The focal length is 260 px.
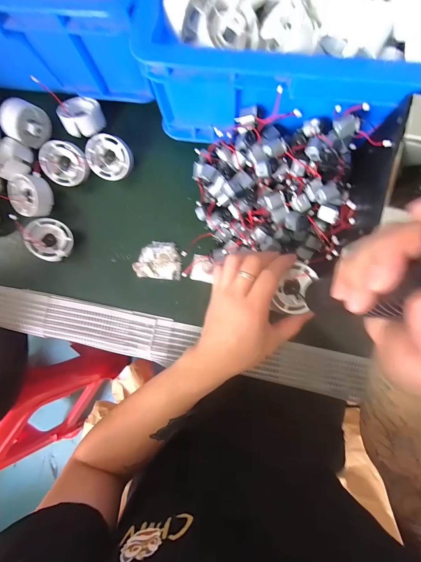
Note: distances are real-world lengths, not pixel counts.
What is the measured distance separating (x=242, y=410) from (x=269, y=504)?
6.55 inches

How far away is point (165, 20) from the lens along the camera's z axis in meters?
0.26

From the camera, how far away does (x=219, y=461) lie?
0.51m

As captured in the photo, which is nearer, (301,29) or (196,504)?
(301,29)

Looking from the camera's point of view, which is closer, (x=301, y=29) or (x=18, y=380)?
(x=301, y=29)

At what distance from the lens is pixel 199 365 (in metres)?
0.28

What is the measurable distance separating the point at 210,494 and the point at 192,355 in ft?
1.25

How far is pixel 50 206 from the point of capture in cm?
36.4

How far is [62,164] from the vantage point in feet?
1.17

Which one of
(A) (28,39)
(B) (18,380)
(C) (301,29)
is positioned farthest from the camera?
(B) (18,380)

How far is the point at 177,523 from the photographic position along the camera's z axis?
0.21m

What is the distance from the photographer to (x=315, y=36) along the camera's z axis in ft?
0.78

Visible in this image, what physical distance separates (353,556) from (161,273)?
0.55 m

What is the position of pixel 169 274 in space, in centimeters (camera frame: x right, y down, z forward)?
(-5.8, -0.9, 37.0)

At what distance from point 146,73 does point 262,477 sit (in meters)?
0.66

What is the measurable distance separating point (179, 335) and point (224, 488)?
358 millimetres

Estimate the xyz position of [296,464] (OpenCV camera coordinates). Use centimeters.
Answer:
(16.8, 36.0, 50.2)

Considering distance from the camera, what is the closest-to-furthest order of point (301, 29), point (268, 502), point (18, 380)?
point (301, 29) < point (268, 502) < point (18, 380)

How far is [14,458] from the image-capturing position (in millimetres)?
761

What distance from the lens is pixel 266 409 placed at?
0.55 metres

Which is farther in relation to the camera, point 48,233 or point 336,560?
point 336,560

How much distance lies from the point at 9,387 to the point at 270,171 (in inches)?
26.26

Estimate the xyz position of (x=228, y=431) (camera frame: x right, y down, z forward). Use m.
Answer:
(0.038, 0.315, 0.537)
